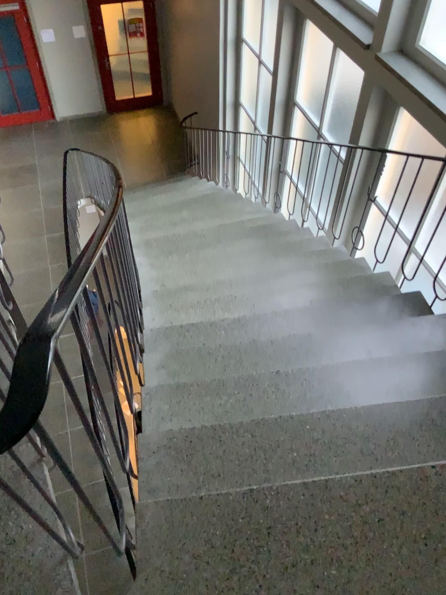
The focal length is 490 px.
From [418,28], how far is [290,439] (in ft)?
9.15

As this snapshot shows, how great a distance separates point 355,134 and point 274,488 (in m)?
3.12

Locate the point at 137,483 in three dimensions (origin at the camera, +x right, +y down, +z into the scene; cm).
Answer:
(-27, 61, 157)

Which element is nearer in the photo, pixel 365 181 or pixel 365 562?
pixel 365 562

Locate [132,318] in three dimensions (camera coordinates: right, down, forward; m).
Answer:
(-0.37, 0.11, 2.03)

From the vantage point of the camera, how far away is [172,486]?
1.58 metres

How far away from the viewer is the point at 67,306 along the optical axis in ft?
3.18

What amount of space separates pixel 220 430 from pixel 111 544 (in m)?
0.71

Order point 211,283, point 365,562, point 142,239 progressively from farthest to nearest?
point 142,239 → point 211,283 → point 365,562

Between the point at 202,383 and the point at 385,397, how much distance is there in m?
0.76

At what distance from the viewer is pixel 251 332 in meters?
2.60

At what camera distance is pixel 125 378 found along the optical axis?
1.70 metres

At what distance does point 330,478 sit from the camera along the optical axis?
148 centimetres

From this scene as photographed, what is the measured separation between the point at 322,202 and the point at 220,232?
1007 mm

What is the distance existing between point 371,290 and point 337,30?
6.73 feet

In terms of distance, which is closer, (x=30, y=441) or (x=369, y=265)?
(x=30, y=441)

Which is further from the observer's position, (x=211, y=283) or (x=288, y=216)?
(x=288, y=216)

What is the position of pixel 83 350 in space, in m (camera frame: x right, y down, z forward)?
(-0.30, 0.13, 1.05)

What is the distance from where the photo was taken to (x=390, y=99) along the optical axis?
138 inches

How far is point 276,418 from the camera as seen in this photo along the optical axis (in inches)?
71.7

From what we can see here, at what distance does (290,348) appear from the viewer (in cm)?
240

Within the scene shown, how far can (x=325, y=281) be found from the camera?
325 cm

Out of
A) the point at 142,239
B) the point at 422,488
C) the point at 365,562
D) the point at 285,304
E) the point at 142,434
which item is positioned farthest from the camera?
the point at 142,239
